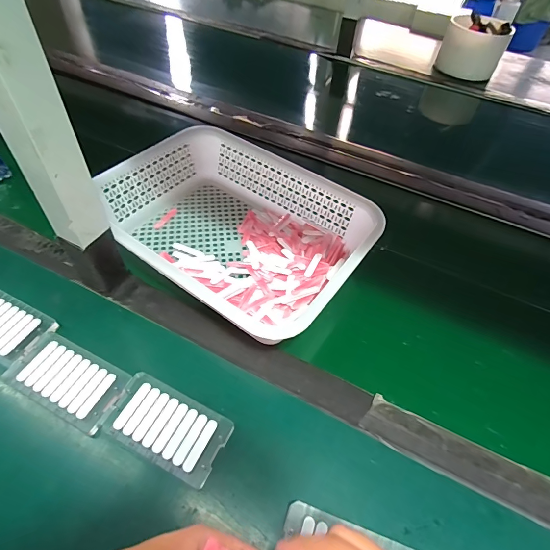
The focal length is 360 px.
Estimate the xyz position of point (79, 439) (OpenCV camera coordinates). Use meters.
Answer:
(-0.197, 0.166, 0.364)

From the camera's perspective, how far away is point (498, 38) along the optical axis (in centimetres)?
92.5

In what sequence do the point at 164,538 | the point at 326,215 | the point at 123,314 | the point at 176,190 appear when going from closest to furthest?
1. the point at 164,538
2. the point at 123,314
3. the point at 326,215
4. the point at 176,190

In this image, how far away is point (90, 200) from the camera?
382 millimetres

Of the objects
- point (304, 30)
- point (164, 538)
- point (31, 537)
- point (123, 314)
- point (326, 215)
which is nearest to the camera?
point (164, 538)

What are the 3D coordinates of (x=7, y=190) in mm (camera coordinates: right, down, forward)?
(-459, -144, 619)

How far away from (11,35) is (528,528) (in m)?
0.589

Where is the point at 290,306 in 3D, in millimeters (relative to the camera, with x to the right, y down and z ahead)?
(20, 40, 453)

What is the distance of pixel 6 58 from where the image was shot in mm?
256

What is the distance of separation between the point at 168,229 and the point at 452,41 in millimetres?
942

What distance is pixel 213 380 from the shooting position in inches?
16.08

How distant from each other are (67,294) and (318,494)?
1.261 ft

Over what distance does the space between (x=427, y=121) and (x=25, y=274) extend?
1115 mm

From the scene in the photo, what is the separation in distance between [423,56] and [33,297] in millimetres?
1517

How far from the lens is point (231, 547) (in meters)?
0.261

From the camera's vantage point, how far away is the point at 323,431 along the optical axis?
38.4 cm

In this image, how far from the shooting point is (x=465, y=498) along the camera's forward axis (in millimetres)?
350

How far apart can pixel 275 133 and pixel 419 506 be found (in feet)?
2.190

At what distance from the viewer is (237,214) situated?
0.591 metres

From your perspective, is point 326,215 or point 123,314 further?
point 326,215

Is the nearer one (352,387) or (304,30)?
(352,387)

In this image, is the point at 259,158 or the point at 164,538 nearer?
the point at 164,538

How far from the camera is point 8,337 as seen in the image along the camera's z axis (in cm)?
41.7
